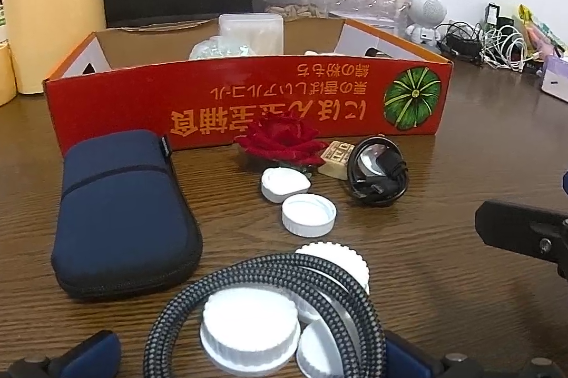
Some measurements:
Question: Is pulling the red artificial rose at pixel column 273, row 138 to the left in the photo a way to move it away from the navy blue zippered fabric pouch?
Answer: No.

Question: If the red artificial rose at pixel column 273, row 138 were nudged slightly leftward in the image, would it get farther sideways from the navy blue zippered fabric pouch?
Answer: No.

